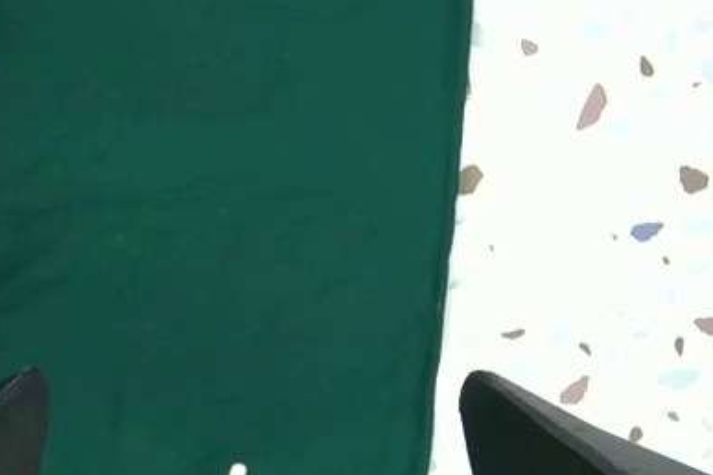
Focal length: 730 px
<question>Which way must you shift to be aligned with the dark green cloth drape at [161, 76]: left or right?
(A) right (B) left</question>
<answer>B</answer>
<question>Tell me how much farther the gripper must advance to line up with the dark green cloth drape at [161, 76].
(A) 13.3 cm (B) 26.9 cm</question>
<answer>B</answer>
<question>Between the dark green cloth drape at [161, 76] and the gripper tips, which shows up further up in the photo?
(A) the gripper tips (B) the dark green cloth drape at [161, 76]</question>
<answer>B</answer>
